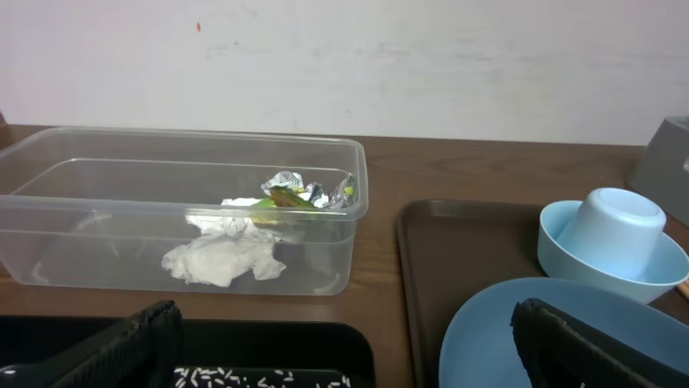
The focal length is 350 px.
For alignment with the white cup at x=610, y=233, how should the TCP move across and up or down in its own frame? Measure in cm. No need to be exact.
Right by 22 cm and down by 8 cm
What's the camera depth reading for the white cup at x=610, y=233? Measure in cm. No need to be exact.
28 cm
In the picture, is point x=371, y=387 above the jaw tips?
No
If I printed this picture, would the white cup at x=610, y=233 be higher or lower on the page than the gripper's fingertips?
Higher
